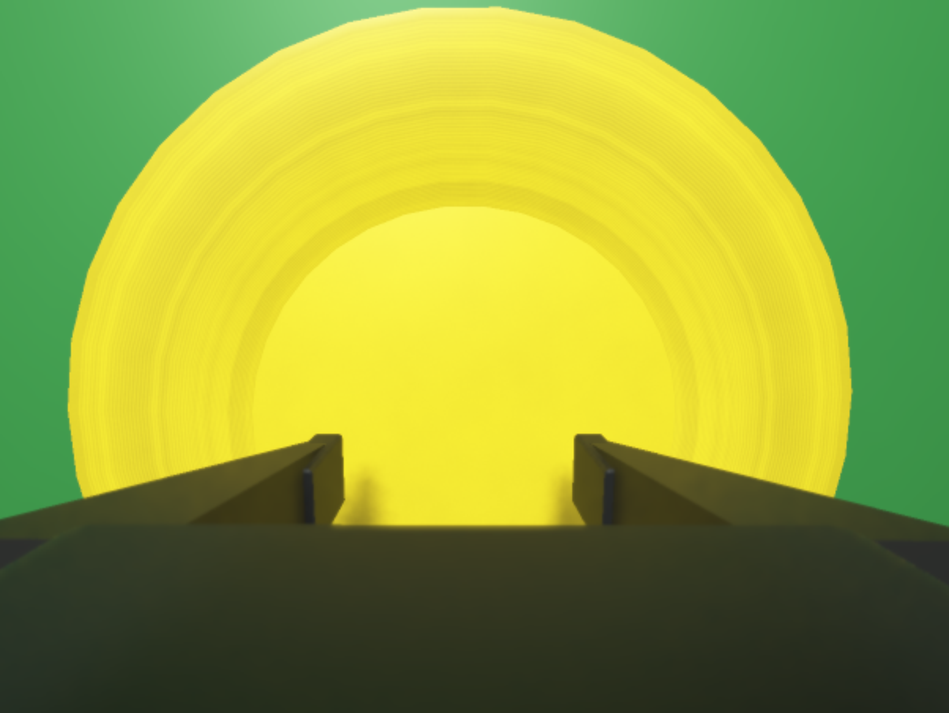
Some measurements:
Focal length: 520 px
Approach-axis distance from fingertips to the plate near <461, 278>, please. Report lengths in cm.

about 4.4cm

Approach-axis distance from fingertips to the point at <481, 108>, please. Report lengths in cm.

about 3.7cm

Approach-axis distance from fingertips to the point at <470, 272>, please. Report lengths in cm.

about 4.4cm

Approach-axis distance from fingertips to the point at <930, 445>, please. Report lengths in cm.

about 5.5cm

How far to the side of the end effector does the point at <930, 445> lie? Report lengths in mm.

right 183mm

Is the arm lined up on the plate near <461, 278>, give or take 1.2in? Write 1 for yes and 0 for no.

0

